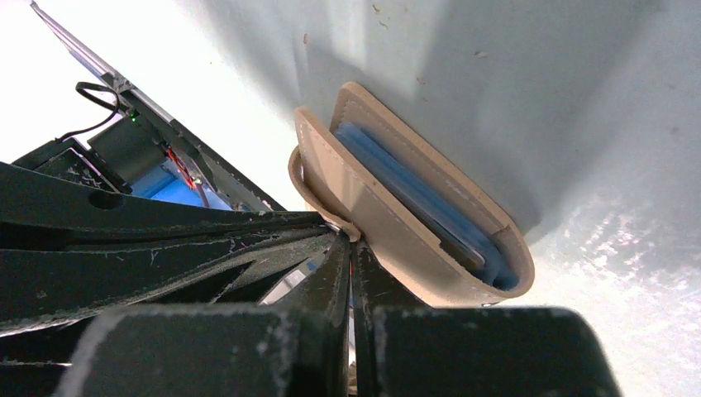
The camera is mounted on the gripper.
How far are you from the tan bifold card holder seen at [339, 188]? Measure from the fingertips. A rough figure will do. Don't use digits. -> four centimetres
